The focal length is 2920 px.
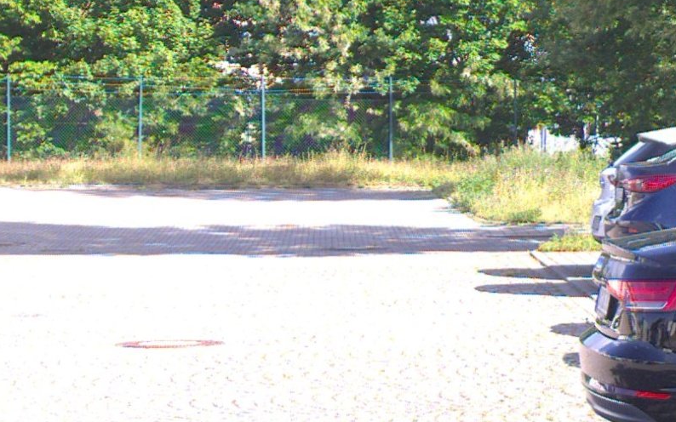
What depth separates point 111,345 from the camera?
71.4ft

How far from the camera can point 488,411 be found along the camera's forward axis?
16.5 meters

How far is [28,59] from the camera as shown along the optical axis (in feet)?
263

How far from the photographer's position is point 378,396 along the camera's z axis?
57.0 ft

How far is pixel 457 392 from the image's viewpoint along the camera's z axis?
57.6ft

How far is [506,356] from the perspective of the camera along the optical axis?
2013 cm
